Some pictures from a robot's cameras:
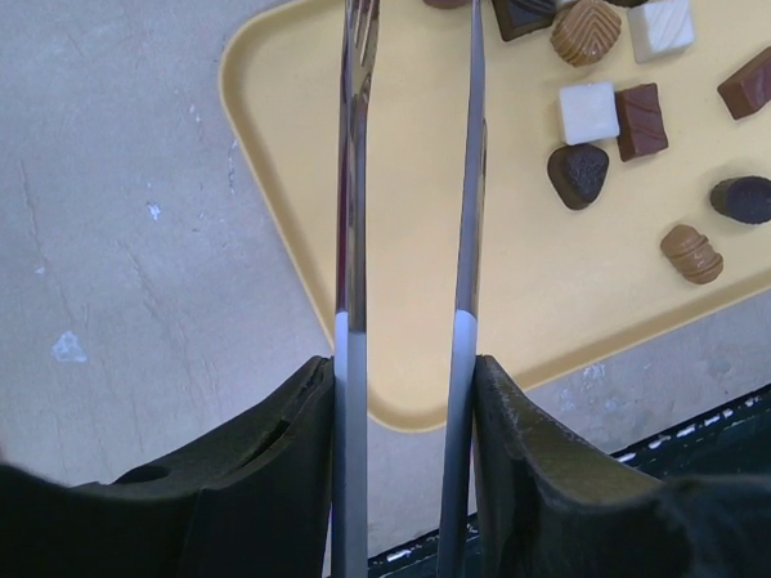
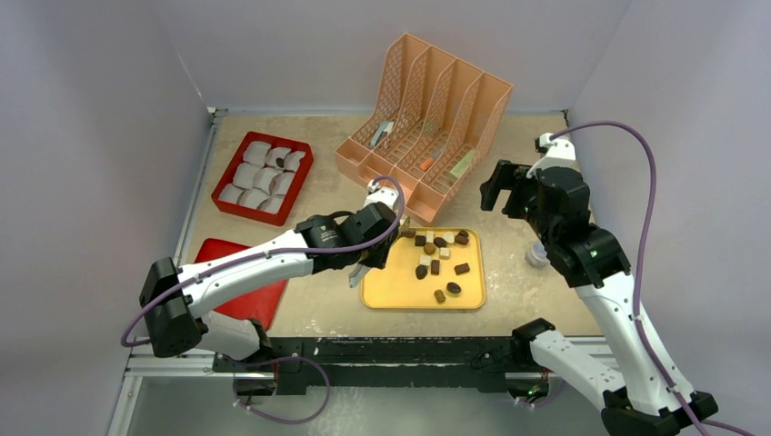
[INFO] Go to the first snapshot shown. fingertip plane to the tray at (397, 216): 0.131 m
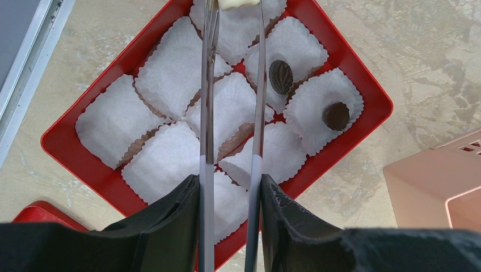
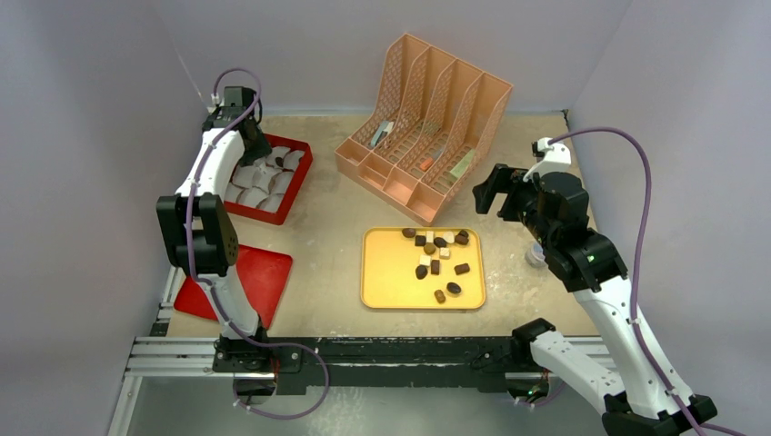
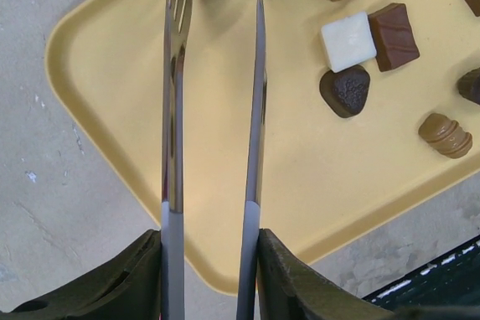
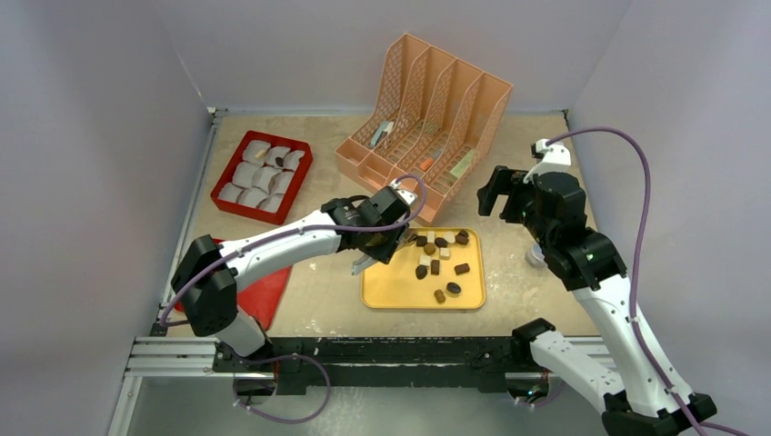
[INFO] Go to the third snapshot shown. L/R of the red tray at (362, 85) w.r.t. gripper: right
